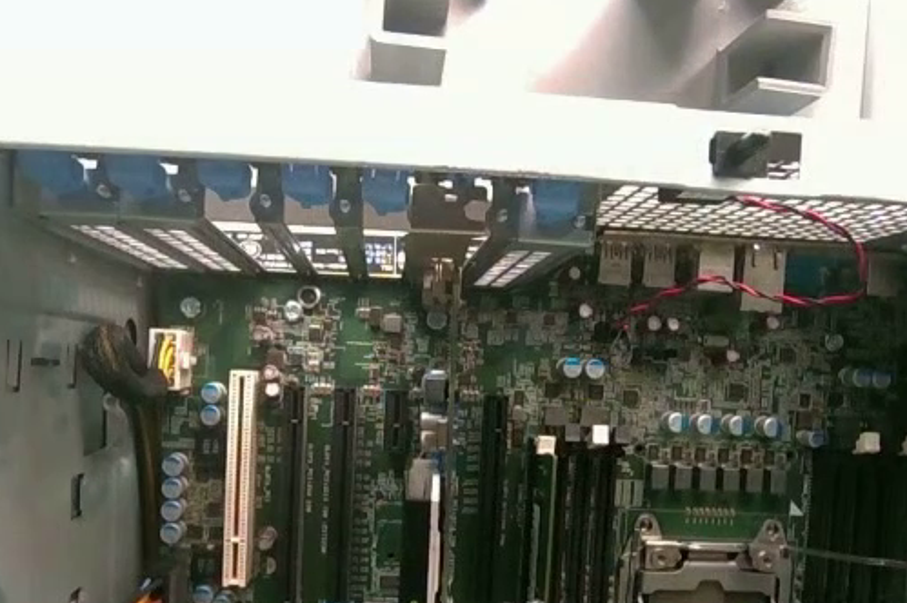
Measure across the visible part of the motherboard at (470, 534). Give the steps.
Actual size ≈ 27.0 cm
Edge pixels: (173, 550), (810, 517)
Apparent size = √((810 − 173)² + (550 − 517)²) = 638 px
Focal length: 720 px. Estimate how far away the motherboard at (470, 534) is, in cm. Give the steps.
Depth = focal length × actual size / apparent size = 720 × 27.0 / 638 = 30.5 cm
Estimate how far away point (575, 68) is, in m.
0.307
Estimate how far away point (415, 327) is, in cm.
29.6
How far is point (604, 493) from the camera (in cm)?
29.8
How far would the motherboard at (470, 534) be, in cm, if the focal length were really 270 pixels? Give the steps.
Depth = focal length × actual size / apparent size = 270 × 27.0 / 638 = 11.4 cm
